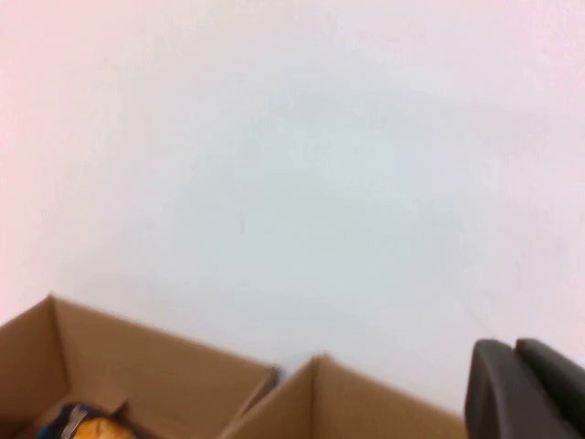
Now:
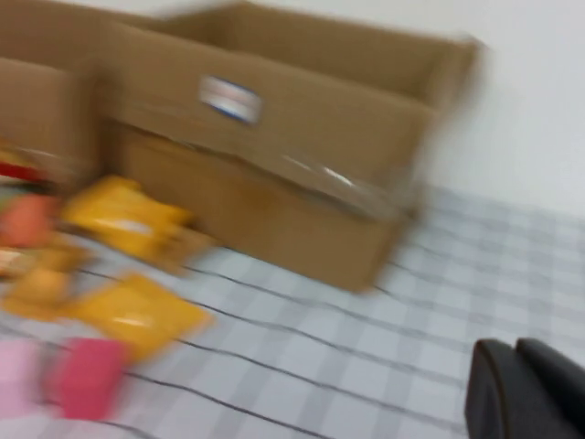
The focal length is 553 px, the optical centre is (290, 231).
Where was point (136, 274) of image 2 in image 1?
out of view
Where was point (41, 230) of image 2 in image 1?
out of view
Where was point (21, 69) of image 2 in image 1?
out of view
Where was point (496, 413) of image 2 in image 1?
on the gripper
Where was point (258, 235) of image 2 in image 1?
out of view
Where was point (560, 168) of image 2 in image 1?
out of view
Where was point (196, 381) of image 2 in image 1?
out of view
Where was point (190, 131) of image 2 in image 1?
out of view
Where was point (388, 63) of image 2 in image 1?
out of view
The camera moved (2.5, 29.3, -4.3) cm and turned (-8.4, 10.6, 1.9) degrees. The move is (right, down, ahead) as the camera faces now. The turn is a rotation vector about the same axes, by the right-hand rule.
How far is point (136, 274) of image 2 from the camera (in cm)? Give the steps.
In image 1: out of view, so can't triangulate
Depth ≈ 43.6 cm
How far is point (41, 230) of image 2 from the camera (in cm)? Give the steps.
In image 1: out of view, so can't triangulate
Depth ≈ 45.5 cm
